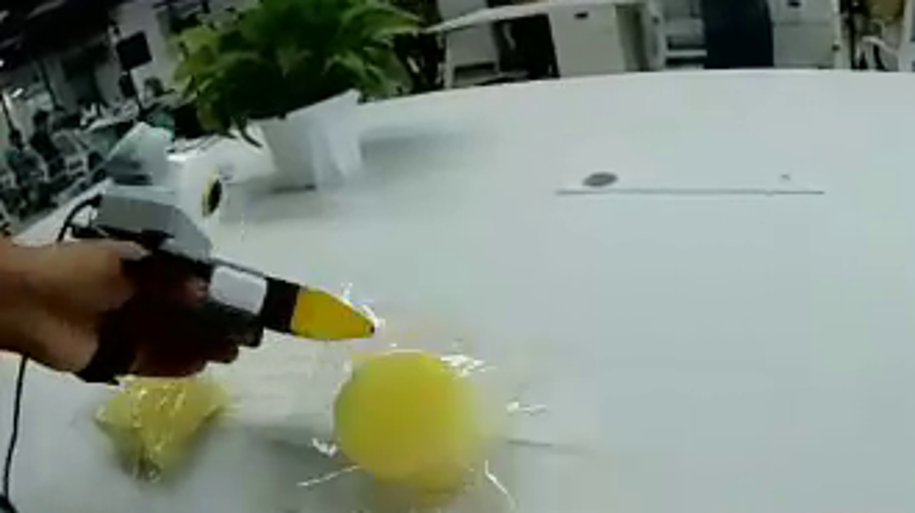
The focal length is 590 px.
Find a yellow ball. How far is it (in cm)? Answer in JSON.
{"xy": [411, 431], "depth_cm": 30.0}
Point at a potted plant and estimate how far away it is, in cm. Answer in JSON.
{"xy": [292, 65], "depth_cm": 70.5}
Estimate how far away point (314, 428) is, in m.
0.385
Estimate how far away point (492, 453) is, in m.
0.332
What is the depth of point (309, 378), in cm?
43.9
